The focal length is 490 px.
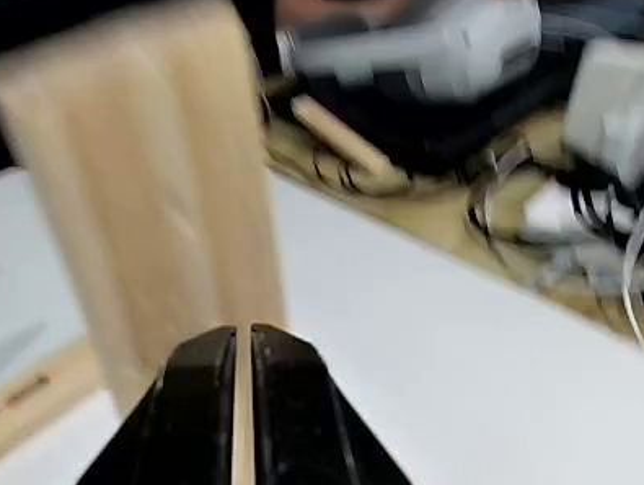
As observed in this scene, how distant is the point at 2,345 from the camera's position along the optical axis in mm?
330

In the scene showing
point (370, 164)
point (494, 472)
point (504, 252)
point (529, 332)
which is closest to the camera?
point (494, 472)

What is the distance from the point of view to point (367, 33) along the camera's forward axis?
59.0cm

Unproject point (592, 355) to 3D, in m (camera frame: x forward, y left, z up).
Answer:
(0.342, -0.171, -0.074)

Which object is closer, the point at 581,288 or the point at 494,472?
the point at 494,472

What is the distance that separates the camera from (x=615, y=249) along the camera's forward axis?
0.401 m

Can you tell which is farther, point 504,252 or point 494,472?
point 504,252

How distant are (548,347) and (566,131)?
252 mm

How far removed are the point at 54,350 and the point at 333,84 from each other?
474 millimetres

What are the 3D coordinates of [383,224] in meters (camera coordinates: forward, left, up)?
(0.467, -0.054, 0.015)

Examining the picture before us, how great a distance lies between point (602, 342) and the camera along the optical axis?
35.2 centimetres

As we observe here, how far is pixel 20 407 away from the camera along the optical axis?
0.873ft

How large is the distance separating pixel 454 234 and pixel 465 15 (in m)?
0.221

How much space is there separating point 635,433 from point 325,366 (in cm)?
29.1

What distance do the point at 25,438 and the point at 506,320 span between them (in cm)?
32.8

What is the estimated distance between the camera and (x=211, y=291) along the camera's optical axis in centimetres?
12.2

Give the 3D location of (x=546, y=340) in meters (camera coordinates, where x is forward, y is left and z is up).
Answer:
(0.351, -0.147, -0.066)

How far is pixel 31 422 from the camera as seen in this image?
0.268 m

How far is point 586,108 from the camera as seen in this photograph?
497 millimetres

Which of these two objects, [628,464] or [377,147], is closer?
[628,464]

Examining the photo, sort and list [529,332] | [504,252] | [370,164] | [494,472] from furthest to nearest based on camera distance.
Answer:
[370,164], [504,252], [529,332], [494,472]

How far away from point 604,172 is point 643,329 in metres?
0.137

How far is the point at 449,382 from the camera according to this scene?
31.9 centimetres
